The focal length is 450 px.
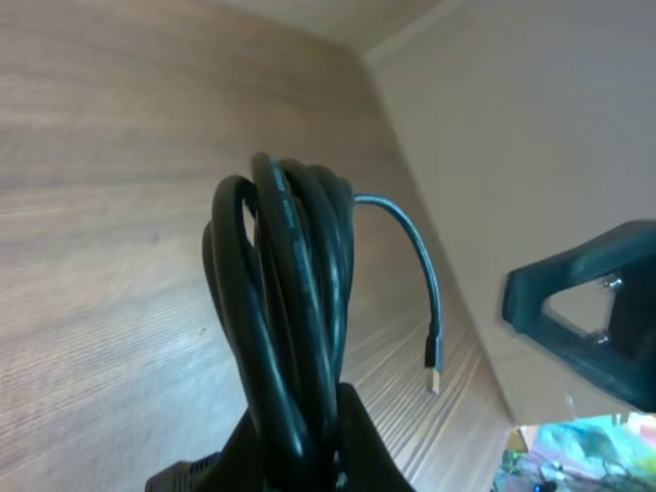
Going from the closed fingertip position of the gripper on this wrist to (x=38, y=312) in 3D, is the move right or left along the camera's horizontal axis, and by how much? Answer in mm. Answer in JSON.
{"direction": "left", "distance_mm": 187}

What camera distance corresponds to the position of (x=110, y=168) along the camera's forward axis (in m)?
0.361

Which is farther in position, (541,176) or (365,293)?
(541,176)

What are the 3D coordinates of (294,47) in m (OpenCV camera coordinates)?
(-0.052, -0.306, 0.679)

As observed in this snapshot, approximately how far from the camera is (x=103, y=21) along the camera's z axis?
0.407m

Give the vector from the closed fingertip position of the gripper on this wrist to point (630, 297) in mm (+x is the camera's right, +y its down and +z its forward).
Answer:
(110, -16, 62)

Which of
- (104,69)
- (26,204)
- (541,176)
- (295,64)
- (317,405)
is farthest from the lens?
(541,176)

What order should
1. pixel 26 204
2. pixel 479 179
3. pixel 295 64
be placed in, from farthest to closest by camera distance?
pixel 479 179 → pixel 295 64 → pixel 26 204

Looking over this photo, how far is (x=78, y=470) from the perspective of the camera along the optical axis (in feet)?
0.891

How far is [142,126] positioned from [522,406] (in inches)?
32.08

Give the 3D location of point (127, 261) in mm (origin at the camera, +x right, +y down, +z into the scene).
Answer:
(-160, 13, 346)

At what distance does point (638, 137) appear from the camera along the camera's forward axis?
0.687 m

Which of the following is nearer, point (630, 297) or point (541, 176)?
point (630, 297)

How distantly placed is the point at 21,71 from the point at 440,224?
705mm

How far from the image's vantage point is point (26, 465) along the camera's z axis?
0.251m

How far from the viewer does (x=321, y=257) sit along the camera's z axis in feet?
0.258

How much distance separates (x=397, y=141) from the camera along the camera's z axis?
0.873 metres

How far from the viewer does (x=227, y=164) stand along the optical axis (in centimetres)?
47.5

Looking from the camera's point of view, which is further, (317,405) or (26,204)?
(26,204)

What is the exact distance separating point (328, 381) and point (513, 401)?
0.905m

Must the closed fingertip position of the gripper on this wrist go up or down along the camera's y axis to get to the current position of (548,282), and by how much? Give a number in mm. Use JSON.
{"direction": "up", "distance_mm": 23}

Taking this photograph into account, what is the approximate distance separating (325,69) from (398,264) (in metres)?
0.345

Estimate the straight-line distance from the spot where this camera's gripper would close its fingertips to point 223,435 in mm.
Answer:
304

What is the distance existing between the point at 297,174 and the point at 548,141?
77.0cm

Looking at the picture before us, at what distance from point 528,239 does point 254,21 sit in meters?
0.572

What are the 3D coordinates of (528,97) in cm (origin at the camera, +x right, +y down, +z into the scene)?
(33.3, -24.7, 75.1)

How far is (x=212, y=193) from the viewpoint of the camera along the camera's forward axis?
1.453 ft
